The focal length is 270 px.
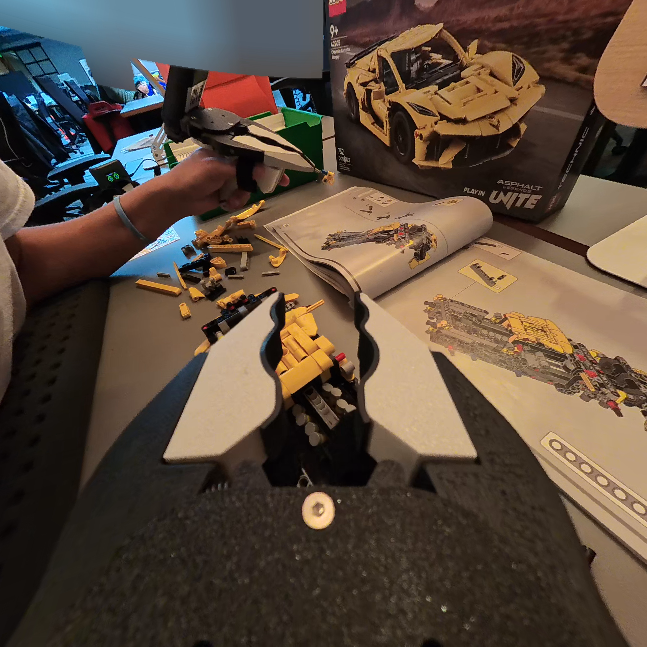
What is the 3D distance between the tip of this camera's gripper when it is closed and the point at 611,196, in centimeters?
43.9

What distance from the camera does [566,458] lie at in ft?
0.544

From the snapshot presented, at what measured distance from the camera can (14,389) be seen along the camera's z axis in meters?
0.260

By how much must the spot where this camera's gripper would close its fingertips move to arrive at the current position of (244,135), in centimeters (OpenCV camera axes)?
(-9.8, -21.9, 18.6)

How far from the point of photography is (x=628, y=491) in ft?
0.494

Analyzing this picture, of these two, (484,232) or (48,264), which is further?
(48,264)

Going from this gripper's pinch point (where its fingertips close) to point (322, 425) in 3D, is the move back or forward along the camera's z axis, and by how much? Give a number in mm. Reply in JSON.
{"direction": "forward", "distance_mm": 22}

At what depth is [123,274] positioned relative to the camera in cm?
42.7

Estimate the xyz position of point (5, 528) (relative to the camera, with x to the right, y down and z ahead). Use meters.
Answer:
(-0.206, 0.133, 0.176)

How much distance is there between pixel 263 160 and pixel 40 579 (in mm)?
403

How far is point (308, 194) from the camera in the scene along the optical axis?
516 millimetres

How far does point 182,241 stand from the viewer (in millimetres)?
474

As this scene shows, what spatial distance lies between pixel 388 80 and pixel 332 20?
0.456ft

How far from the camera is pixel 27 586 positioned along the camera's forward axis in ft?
0.510

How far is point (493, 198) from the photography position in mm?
351

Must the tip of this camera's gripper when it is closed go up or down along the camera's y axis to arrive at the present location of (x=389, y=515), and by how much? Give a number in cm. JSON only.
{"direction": "down", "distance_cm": 5.0}

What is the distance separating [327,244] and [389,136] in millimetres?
216

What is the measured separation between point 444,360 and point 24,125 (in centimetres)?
457.5

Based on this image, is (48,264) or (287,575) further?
(48,264)

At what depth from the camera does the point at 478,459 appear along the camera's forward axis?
6.2 cm

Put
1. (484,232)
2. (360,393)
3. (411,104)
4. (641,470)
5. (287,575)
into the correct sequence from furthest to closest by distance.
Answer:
(411,104) > (484,232) > (641,470) > (360,393) > (287,575)

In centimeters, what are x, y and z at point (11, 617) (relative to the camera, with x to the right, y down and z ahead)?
(-16.8, 15.8, 14.6)

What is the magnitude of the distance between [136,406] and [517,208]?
475 mm

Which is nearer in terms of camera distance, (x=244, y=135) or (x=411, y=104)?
(x=244, y=135)

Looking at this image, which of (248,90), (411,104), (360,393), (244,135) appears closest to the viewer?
(360,393)

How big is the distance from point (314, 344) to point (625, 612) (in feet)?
0.636

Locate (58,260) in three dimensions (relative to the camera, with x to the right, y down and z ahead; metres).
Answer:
(-0.342, -0.081, 0.350)
